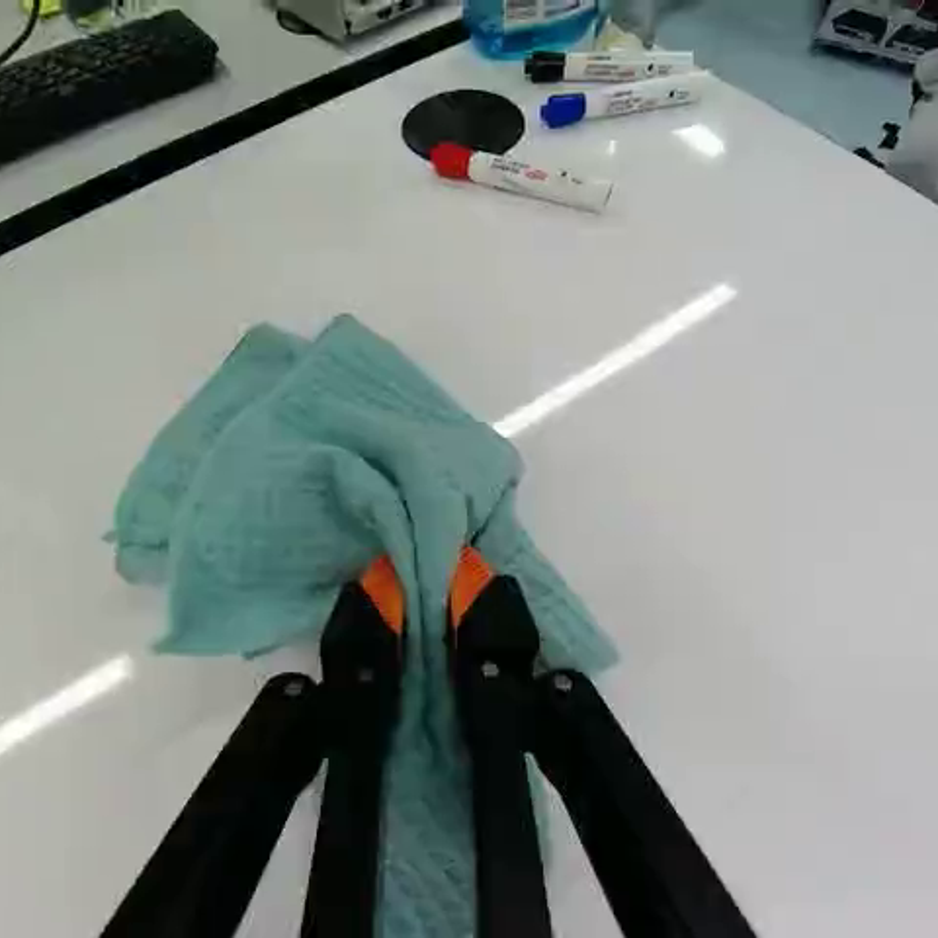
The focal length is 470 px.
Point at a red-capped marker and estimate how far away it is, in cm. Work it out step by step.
Pixel: (456, 161)
Opposite edges: (429, 154), (609, 199)
Apparent size = √((609 - 429)² + (199 - 154)²) = 186 px
Actual size ≈ 12.3 cm
Depth = focal length · actual size / apparent size = 470 · 12.3 / 186 = 31.1 cm
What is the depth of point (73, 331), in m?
0.283
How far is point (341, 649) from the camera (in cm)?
12.6
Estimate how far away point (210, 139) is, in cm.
35.6
